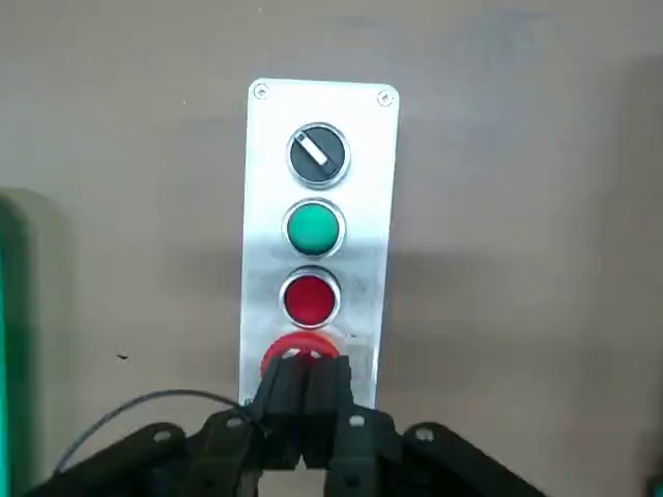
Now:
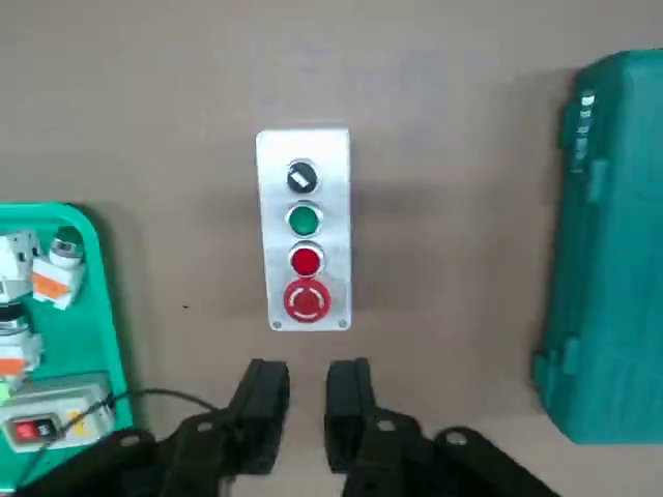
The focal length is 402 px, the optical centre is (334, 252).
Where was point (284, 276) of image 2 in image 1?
[270, 326]
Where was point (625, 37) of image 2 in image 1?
out of view
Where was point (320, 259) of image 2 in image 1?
[334, 298]
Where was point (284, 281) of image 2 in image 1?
[269, 333]
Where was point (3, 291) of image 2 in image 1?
out of view
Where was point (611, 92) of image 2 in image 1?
out of view
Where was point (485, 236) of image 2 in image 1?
[582, 291]
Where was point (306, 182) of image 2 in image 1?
[323, 159]
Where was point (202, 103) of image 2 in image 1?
[183, 59]
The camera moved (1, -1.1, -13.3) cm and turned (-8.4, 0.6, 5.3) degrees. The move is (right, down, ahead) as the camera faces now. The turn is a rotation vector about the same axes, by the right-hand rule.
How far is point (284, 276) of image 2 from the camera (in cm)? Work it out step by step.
Same point in image 1: (270, 326)
Lens distortion: small
With the camera's turn undone = (270, 326) rotated by (8.4, -0.6, -5.3) degrees = (271, 272)
Shift in x = 271 - 284 = -13 px
Pixels from centre = 271 - 334 = -63 px
Depth = (focal length × move right - pixels from centre × move ahead) / shift = (402 × 1 - (-63) × (-13.3)) / (-13) = (402 - 837.9) / (-13) = -435.9 / (-13) = 33.5 cm
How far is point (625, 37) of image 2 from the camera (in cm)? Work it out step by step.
Same point in image 1: out of view, so can't triangulate
Estimated depth ≈ 33.9 cm
